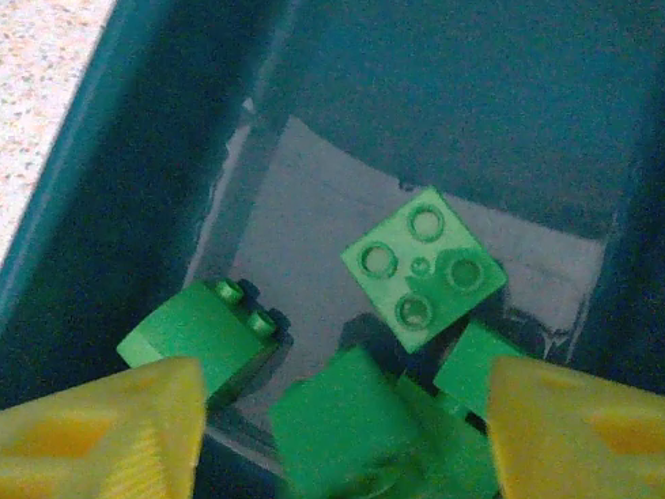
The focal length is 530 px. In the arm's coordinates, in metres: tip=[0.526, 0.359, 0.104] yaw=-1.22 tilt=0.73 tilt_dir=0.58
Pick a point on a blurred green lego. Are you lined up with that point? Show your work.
Blurred green lego: at (342, 418)
Going straight down, the gripper lands at: (376, 364)
Offset right in the image: about -0.009 m
Offset up in the image: about -0.012 m
Image right, in the arm's axes = (cos(yaw), sin(yaw)) = (cos(-1.22), sin(-1.22)) = (0.344, -0.939)
Image up, in the arm's axes = (-sin(yaw), cos(yaw)) = (0.939, 0.344)
Move = offset right * image right + offset up * image up = -0.009 * (0.344, -0.939) + (-0.012) * (0.939, 0.344) = (-0.014, 0.004) m
New position = tip + move = (0.526, 0.359) + (-0.014, 0.004) = (0.512, 0.363) m
Length of the move = sqrt((-0.014)^2 + 0.004^2) = 0.015 m
Lined up (within 0.02 m)? 0.015 < 0.02, so yes
